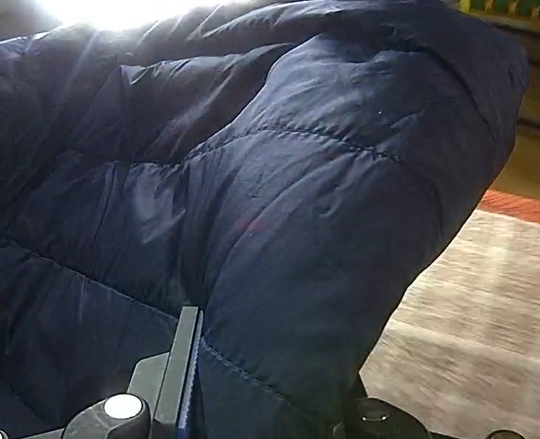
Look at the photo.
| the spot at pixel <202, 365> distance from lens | 3.7 in. |
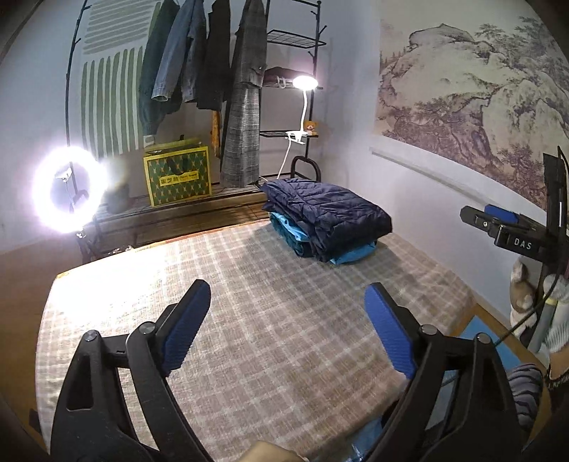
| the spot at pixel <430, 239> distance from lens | 41.8 in. |
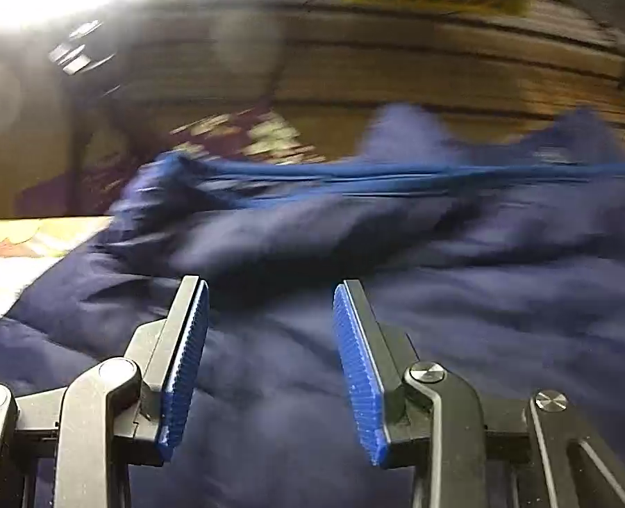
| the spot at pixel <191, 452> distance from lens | 5.5 in. |
